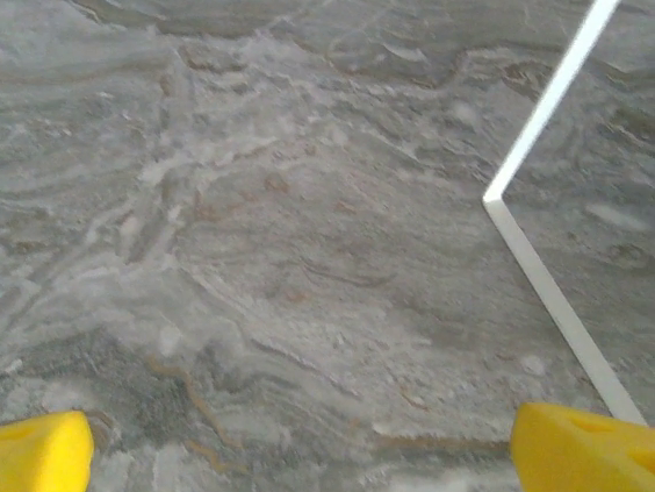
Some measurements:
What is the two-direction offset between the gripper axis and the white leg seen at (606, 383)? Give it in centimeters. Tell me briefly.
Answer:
Move 14.8 cm right and 7.3 cm down.
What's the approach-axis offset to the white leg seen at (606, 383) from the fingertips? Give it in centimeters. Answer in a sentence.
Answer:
For the fingertips to be even with the white leg seen at (606, 383), the arm must advance 10.2 cm.
